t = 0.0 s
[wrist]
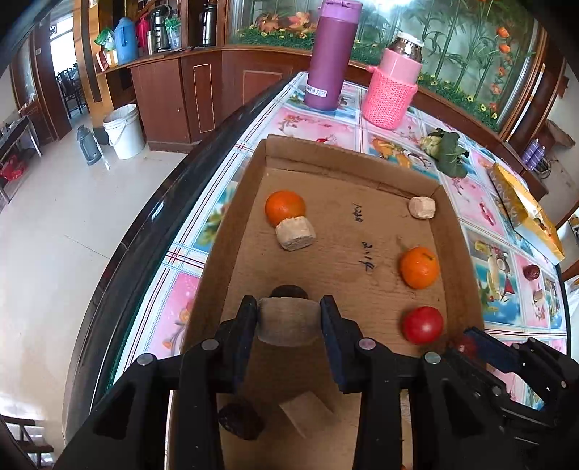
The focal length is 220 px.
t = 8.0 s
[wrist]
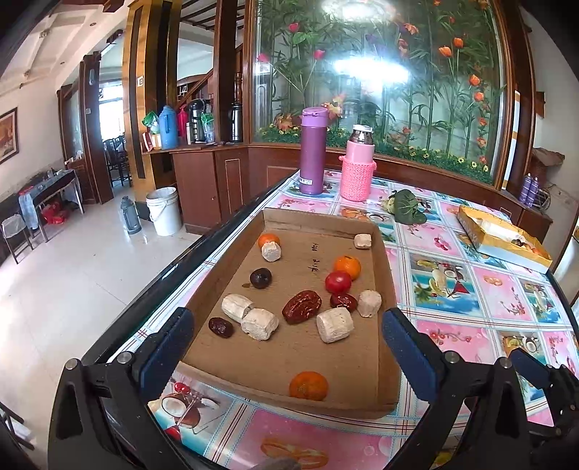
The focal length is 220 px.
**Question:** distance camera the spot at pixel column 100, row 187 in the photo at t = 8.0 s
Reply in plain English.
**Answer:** The image puts the spot at pixel column 100, row 187 in the photo at t = 8.0 s at a depth of 2446 millimetres.

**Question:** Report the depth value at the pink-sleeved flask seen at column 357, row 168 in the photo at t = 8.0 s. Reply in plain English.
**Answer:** In camera coordinates, the pink-sleeved flask seen at column 357, row 168 in the photo at t = 8.0 s has a depth of 479 millimetres.

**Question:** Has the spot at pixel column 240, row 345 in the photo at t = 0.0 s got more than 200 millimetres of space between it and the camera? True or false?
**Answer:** false

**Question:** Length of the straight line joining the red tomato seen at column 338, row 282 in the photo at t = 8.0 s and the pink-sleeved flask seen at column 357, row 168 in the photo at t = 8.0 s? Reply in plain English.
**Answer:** The pink-sleeved flask seen at column 357, row 168 in the photo at t = 8.0 s lies at a distance from the red tomato seen at column 338, row 282 in the photo at t = 8.0 s of about 330 millimetres.

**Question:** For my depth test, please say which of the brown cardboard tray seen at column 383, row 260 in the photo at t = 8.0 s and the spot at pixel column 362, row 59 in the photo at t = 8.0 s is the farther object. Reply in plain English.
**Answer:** Between the brown cardboard tray seen at column 383, row 260 in the photo at t = 8.0 s and the spot at pixel column 362, row 59 in the photo at t = 8.0 s, the one lying at greater depth is the spot at pixel column 362, row 59 in the photo at t = 8.0 s.

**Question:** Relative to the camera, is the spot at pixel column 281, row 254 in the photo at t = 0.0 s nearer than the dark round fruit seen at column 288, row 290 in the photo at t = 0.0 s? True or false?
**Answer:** false

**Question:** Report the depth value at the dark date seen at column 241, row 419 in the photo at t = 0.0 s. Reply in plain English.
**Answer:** Measured from the camera, the dark date seen at column 241, row 419 in the photo at t = 0.0 s is 95 millimetres away.

